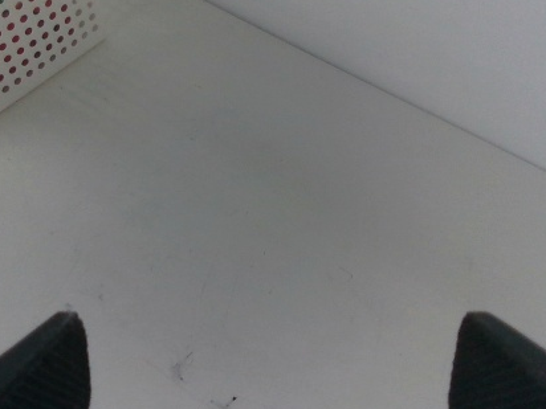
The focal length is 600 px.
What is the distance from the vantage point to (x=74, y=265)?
0.54 metres

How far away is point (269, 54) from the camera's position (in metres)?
0.70

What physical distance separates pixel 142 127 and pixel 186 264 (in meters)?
0.17

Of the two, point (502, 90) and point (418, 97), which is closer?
point (502, 90)

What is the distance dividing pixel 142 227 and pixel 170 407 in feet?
0.56

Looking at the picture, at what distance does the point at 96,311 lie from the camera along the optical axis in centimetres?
52.3

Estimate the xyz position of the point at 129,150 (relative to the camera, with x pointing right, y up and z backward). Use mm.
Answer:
(-150, 57, -617)

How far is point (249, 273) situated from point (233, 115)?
18.9 cm

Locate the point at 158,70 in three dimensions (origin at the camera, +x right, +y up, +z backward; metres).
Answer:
(-0.131, 0.153, -0.680)

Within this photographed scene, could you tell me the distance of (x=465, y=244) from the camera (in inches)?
22.78

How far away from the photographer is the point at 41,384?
94 millimetres

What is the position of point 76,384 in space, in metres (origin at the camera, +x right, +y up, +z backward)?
(-0.036, -0.033, -0.110)

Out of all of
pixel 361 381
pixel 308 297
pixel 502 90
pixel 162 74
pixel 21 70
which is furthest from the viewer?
pixel 162 74

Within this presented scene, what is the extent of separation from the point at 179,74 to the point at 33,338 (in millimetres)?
606

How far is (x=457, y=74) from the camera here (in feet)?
1.97

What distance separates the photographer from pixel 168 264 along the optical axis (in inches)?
21.62

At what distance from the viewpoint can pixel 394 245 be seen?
1.885 ft

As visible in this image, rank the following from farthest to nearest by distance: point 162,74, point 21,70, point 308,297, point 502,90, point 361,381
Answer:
1. point 162,74
2. point 21,70
3. point 502,90
4. point 308,297
5. point 361,381

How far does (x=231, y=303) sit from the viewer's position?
20.96 inches

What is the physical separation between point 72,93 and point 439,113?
0.40 m

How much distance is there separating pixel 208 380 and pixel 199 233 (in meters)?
0.14

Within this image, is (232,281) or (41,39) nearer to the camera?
(232,281)
